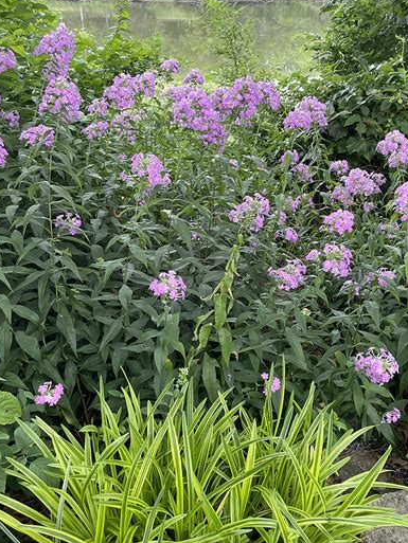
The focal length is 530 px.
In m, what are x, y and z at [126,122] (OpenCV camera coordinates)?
(-0.33, -0.63, 2.24)

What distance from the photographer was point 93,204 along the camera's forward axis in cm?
209

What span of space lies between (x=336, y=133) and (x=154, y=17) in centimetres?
1904

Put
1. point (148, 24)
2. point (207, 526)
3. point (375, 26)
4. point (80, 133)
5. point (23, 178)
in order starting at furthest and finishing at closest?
point (148, 24) → point (375, 26) → point (80, 133) → point (23, 178) → point (207, 526)

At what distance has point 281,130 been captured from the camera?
3.33 metres

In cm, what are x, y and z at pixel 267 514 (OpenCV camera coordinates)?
(16, 63, 139)

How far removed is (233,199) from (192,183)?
0.58 ft

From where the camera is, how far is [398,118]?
10.7 feet

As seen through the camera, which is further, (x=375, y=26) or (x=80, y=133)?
(x=375, y=26)

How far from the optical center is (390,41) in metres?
4.35

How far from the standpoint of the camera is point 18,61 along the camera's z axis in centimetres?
256

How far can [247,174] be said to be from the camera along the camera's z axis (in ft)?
7.93

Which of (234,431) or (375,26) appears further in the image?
(375,26)

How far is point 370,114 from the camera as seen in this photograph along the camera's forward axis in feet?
11.0

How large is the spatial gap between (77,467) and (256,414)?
28.7 inches

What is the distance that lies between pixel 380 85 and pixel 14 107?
236cm

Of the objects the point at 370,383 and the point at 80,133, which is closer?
the point at 370,383

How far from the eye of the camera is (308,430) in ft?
4.93

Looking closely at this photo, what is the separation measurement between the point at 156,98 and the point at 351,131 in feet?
5.21

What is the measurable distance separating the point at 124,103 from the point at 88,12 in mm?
22643

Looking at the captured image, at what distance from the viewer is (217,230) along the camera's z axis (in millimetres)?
1939

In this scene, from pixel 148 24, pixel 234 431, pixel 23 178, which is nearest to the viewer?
pixel 234 431

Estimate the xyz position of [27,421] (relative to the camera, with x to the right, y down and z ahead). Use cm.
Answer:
(-52, 45, 161)
